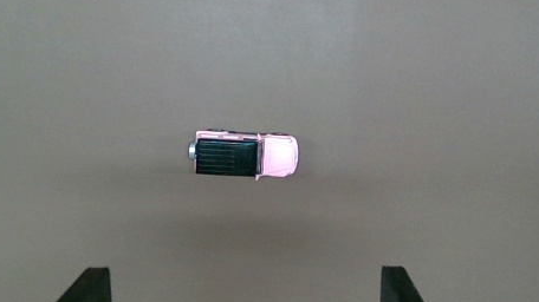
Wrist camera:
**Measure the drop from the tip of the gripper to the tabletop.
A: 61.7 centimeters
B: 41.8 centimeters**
B

